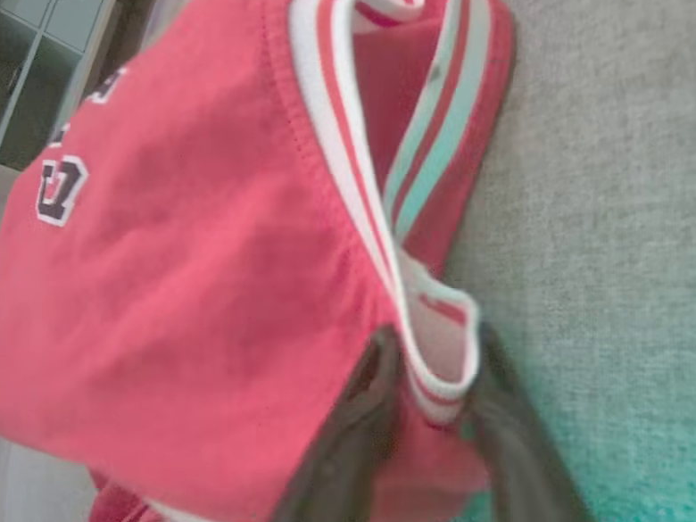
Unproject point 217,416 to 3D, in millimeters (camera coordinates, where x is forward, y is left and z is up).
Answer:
(95, 27, -33)

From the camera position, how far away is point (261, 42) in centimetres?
10.6

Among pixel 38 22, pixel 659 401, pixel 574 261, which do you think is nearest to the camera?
pixel 659 401

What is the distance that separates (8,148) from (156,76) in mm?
2109

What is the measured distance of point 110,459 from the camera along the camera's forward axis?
0.327ft

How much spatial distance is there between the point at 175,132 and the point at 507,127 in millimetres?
84

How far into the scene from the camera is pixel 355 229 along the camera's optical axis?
0.334ft

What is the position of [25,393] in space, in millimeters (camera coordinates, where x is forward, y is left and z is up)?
(126, 84, -35)

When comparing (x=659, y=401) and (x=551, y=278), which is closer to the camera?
(x=659, y=401)

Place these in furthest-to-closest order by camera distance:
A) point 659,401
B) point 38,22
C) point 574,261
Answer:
point 38,22
point 574,261
point 659,401

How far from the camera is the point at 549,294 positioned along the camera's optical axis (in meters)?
0.10

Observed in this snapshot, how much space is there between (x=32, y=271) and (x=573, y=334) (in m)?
0.15

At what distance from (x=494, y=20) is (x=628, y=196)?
0.204ft

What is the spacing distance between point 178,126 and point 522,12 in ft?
0.33

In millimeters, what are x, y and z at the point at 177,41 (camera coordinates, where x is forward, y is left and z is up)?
(128, 43, 57)

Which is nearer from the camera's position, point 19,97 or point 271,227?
point 271,227

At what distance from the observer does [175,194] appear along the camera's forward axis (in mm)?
118

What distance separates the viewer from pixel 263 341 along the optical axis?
10.1 cm

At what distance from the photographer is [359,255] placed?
101 mm

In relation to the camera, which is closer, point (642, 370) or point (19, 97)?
point (642, 370)

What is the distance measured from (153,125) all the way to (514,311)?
0.325ft

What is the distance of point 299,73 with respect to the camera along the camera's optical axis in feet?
0.34

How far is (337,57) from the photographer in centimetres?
9.9
